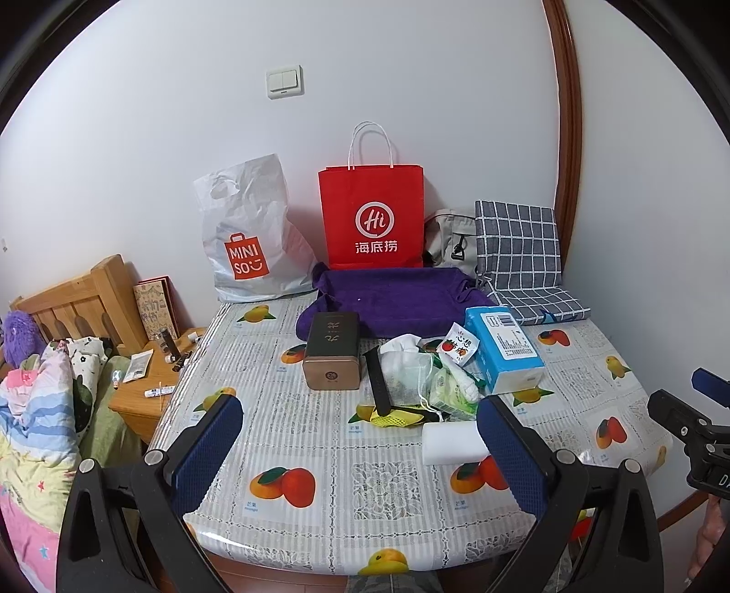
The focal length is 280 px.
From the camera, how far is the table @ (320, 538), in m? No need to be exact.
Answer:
0.24
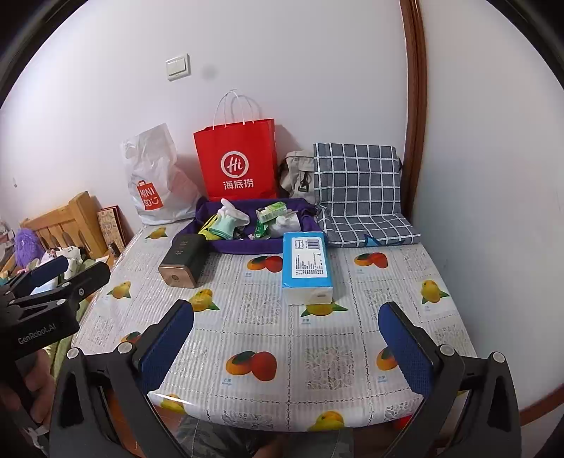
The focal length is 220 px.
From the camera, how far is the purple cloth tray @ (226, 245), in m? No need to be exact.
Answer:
0.52
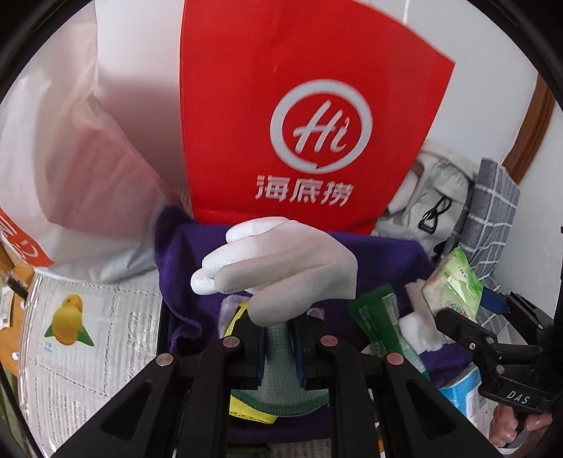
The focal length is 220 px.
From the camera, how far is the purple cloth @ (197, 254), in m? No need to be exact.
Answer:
0.22
